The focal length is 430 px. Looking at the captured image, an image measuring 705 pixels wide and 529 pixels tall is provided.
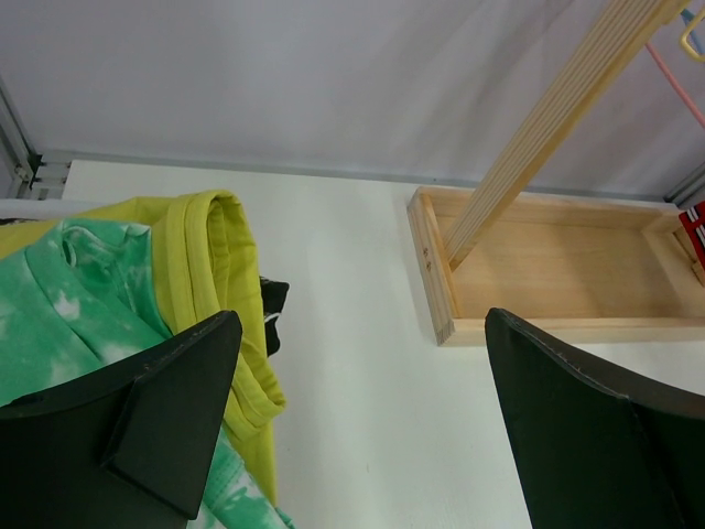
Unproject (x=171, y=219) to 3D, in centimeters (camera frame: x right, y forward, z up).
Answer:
(-11.9, 27.3, 2.9)

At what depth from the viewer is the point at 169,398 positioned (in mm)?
97

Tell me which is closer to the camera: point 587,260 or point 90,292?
point 90,292

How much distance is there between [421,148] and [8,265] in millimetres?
582

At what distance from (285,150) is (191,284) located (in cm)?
43.6

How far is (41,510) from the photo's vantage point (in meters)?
0.064

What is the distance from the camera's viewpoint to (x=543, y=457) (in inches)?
4.02

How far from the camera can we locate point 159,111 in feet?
1.865

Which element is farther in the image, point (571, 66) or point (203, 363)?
point (571, 66)

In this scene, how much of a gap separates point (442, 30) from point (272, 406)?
49.2 cm

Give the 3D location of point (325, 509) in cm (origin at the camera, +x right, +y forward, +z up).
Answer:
(-3.2, 42.1, -24.1)

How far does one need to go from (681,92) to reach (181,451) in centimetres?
80.1

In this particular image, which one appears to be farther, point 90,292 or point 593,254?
point 593,254

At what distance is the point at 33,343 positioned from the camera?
0.230m

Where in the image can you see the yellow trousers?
(210, 265)

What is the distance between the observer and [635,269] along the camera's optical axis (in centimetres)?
73.0

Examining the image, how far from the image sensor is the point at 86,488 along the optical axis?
2.75 inches

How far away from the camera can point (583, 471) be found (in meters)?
0.083
